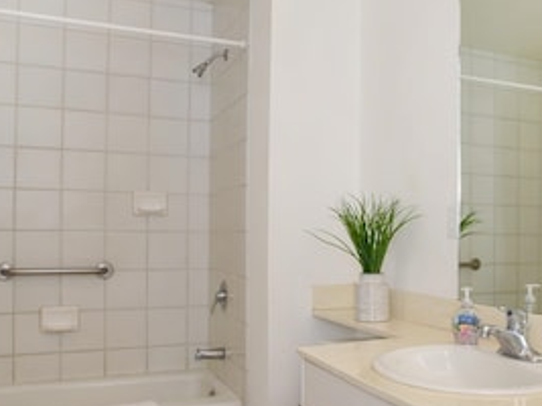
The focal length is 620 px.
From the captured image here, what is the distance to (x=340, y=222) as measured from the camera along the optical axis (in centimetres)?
253

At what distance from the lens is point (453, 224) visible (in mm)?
1947

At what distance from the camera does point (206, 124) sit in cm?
353

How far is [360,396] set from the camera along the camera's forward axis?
4.54 feet

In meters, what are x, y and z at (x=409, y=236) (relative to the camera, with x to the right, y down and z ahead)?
(0.50, 0.12, 2.19)

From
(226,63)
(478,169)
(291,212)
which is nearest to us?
(478,169)

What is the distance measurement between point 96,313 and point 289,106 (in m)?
1.57

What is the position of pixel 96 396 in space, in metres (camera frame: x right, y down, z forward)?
(-0.81, 0.94, 3.23)

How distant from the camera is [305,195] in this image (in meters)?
2.48

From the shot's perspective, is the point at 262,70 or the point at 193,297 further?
the point at 193,297

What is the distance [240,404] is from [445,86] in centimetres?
166

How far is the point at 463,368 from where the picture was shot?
1.56m

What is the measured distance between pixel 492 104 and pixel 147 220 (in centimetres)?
211

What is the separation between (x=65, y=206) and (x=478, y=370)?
7.83 ft

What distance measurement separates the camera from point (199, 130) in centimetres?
351

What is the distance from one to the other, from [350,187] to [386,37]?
62 cm

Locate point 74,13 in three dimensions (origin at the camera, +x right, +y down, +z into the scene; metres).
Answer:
(-0.94, -0.94, 3.35)

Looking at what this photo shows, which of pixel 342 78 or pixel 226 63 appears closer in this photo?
pixel 342 78

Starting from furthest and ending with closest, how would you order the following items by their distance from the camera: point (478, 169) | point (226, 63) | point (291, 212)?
point (226, 63)
point (291, 212)
point (478, 169)

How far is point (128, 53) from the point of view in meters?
3.42

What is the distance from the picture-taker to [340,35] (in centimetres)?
255

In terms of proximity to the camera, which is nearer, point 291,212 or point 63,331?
point 291,212

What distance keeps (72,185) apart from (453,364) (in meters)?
2.32
